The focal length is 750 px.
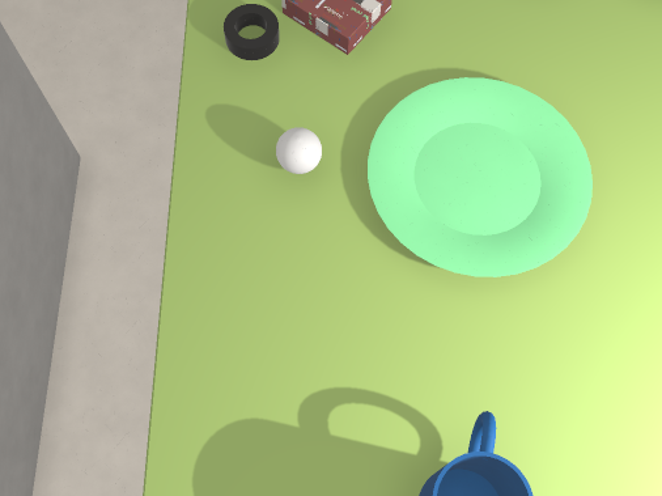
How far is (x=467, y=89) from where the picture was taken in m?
0.738

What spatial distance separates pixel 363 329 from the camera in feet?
2.153

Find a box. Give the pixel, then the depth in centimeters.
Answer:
(336,3), 75.8 centimeters

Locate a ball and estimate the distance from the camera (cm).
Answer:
[298, 151], 67.8 cm

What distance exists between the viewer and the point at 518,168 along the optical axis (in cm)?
71.5

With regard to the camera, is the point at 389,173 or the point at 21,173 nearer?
the point at 389,173

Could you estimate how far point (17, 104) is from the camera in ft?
3.748

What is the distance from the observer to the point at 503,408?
24.85 inches

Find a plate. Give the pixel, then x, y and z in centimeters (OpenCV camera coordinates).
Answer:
(479,177), at (14.0, -6.7, 71.1)

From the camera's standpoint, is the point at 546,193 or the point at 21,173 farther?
the point at 21,173

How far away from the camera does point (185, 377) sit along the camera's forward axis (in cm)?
63.8

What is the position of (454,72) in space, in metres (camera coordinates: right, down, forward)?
(0.125, -0.177, 0.761)

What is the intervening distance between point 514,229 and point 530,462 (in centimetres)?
20.7

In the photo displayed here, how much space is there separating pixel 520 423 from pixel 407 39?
15.64 inches

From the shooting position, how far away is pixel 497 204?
0.700m

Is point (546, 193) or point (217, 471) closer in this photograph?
point (217, 471)

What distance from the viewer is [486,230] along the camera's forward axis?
2.262 ft

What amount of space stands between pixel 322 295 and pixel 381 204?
0.099m

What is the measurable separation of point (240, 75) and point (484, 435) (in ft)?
1.395

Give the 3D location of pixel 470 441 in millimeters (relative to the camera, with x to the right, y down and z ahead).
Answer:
(111, 154, 597)
